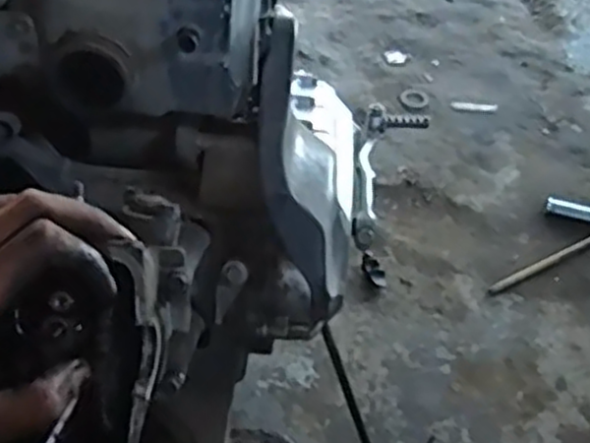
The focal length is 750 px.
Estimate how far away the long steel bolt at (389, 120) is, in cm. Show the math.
Edges: (366, 117), (429, 124)
Real span ≈ 6.8 cm
Apparent span = √((429 - 366)² + (124 - 117)²) = 63 px
Depth = focal length × real span / apparent span = 750 × 6.8 / 63 = 81.0 cm
